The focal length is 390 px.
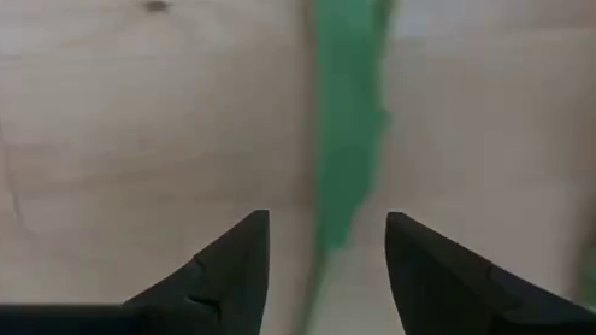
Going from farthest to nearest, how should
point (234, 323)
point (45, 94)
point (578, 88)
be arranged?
point (578, 88)
point (45, 94)
point (234, 323)

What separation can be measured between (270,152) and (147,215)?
1.62 inches

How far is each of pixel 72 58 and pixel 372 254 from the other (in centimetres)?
10.6

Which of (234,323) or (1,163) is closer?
(234,323)

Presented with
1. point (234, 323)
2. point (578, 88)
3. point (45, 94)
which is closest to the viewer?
point (234, 323)

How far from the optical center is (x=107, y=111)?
4.25 inches

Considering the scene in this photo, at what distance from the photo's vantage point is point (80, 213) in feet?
0.370

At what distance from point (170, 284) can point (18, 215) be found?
0.250ft

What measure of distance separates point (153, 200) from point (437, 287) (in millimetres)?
81

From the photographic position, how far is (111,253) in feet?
0.383

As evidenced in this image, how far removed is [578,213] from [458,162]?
5.0 centimetres

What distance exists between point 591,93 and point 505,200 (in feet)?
0.145

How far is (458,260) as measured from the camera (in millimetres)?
76

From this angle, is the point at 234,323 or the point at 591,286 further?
the point at 591,286

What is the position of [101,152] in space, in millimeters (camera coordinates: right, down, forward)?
(-56, -4, 110)

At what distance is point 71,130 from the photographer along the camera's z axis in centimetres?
10.8

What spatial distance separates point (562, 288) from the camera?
0.141 meters

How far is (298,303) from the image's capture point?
0.421ft

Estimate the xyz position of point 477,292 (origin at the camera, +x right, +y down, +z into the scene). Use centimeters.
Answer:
(2.9, 2.0, 6.5)

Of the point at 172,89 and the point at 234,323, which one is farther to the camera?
the point at 172,89

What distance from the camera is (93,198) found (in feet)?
0.369

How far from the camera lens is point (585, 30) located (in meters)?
0.122

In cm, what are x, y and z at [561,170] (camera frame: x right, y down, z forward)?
(8.8, 0.1, 13.1)
